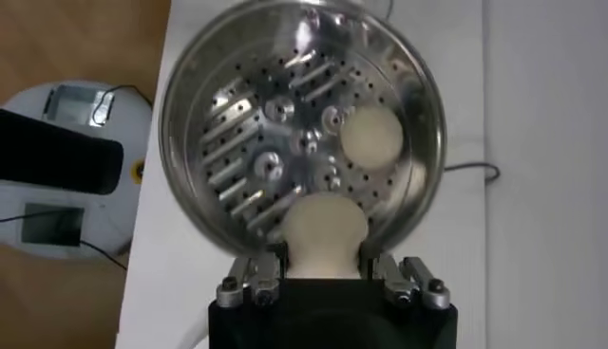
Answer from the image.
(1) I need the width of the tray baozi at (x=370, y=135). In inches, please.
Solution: 2.9 in
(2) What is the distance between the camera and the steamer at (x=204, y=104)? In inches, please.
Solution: 14.9 in
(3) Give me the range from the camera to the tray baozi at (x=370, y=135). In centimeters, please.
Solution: 36.0 cm
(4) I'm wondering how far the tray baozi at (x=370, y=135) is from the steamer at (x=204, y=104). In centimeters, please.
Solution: 20.0 cm
